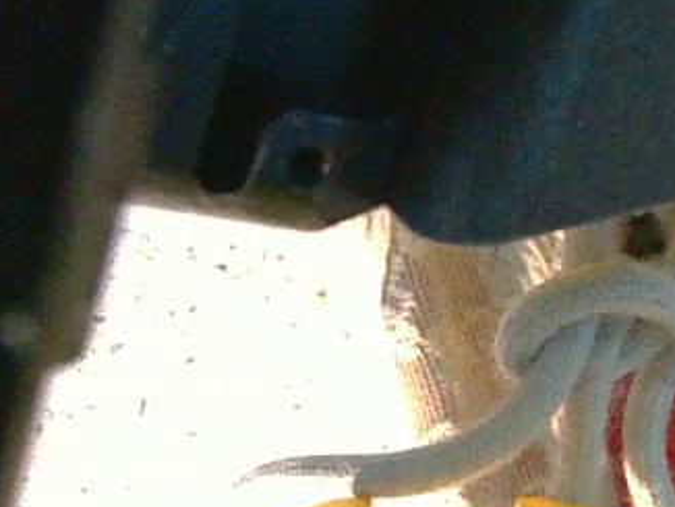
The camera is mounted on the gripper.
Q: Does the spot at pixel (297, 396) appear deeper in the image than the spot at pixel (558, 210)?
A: yes
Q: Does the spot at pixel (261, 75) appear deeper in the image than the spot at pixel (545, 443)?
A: no
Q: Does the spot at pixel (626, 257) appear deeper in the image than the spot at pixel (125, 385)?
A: no
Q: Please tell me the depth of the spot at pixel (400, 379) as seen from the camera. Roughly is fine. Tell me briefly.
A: Close to 120 millimetres.
